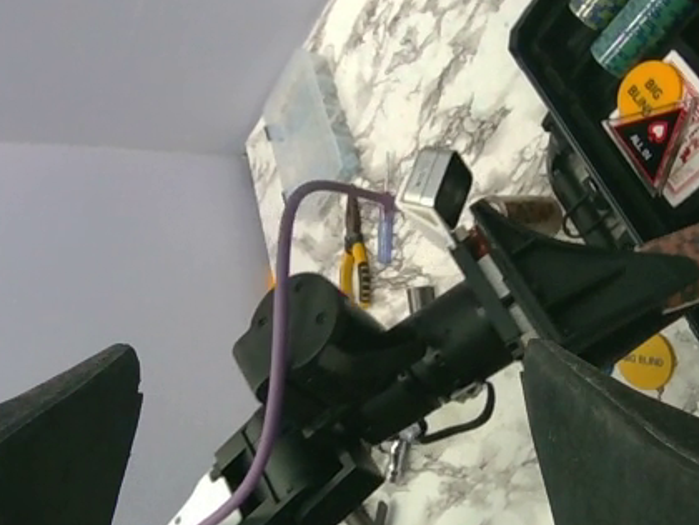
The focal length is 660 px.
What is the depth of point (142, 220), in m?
1.06
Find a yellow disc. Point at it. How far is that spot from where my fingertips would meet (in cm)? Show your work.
Where the fingertips would meet: at (330, 360), depth ≈ 14.9 cm
Yellow disc: at (653, 87), depth ≈ 46.0 cm
Ahead = object depth - fingertip depth = 46.0 - 14.9 = 31.1 cm
Right of the fingertips ≈ 21.7 cm
Down from the fingertips ≈ -15.2 cm
Straight-line distance = √(ahead² + right² + down²) = √(31.1² + 21.7² + (-15.2)²) = 40.9 cm
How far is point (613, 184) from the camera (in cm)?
47.1
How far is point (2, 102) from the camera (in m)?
0.92
